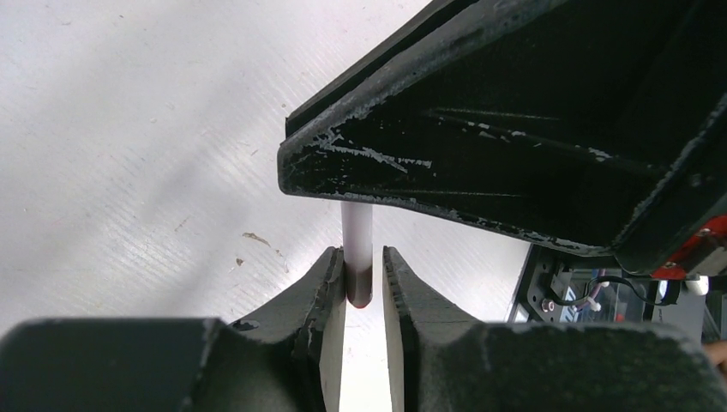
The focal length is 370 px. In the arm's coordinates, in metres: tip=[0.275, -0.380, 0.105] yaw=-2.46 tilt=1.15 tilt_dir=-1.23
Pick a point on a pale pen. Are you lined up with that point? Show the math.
Pale pen: pixel (357, 227)
Where the gripper would land if it went straight down: (364, 255)
Offset right in the image: about -0.024 m
Offset up in the image: about 0.007 m
Image right, in the arm's axes = (cos(yaw), sin(yaw)) = (cos(-2.46), sin(-2.46)) = (-0.777, -0.630)
Image up, in the arm's axes = (-sin(yaw), cos(yaw)) = (0.630, -0.777)
Move = offset right * image right + offset up * image up = -0.024 * (-0.777, -0.630) + 0.007 * (0.630, -0.777) = (0.023, 0.010) m
Goal = tip + move = (0.275, -0.380) + (0.023, 0.010) = (0.298, -0.370) m
Distance to move = sqrt(0.023^2 + 0.010^2) = 0.025 m
Lined up (within 0.02 m)? 0.025 >= 0.02, so no
